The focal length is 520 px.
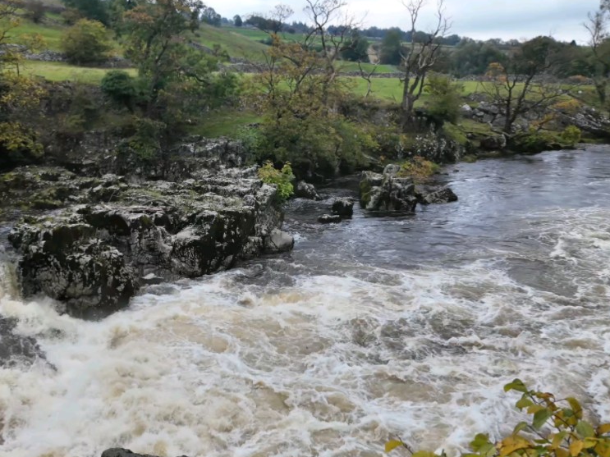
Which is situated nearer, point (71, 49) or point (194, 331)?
point (194, 331)

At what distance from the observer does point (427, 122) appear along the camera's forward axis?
41907 mm

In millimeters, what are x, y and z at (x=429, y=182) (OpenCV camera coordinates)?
(7021, -2611, 30894)

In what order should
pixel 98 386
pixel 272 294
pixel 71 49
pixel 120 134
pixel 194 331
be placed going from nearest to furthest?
1. pixel 98 386
2. pixel 194 331
3. pixel 272 294
4. pixel 120 134
5. pixel 71 49

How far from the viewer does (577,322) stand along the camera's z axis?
12941 millimetres

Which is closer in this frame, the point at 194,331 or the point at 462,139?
the point at 194,331

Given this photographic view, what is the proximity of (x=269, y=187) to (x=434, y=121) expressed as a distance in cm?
2596

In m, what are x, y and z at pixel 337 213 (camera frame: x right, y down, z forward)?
(1.28, -0.61, 22.24)

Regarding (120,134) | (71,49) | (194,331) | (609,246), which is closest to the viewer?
(194,331)

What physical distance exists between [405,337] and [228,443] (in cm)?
517

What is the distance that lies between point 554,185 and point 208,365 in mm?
25401

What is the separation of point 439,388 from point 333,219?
40.1ft

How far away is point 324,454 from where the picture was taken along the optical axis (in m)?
7.88

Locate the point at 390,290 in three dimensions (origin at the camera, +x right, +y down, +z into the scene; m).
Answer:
(2.27, 1.68, 14.46)

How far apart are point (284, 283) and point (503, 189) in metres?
18.6

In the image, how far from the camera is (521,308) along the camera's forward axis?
44.6 ft

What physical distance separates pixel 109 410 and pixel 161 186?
12.3 metres

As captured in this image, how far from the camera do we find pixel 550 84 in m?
57.8

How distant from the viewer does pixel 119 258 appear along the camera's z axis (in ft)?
42.4

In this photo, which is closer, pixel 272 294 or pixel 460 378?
pixel 460 378

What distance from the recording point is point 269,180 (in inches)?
901

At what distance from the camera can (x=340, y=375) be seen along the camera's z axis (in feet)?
33.1

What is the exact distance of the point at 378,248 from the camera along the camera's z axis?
719 inches
